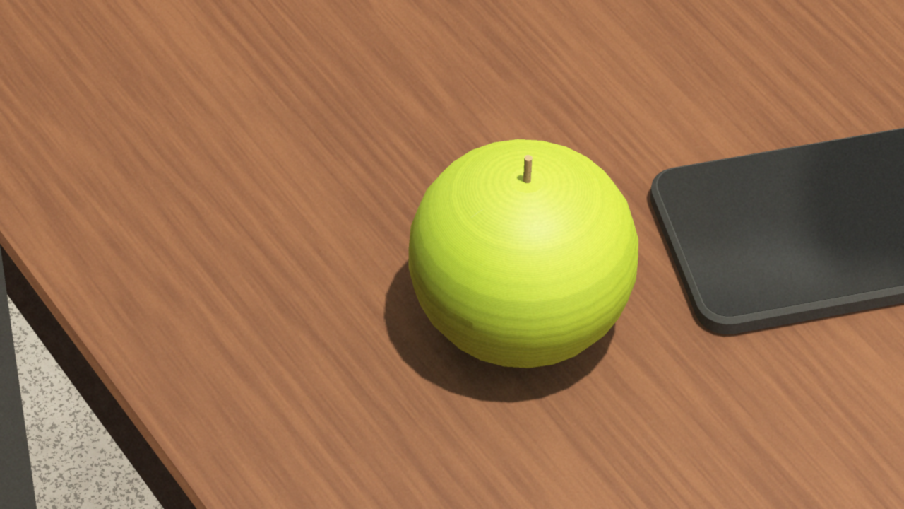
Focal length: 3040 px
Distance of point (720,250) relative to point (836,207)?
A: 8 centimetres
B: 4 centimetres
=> B
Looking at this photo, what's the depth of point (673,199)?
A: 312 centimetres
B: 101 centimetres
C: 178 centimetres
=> B
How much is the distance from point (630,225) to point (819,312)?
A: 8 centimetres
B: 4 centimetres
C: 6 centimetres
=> A
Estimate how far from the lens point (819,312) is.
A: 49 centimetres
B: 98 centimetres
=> B
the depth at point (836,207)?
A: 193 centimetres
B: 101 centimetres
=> B
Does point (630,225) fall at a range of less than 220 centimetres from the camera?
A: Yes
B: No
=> A
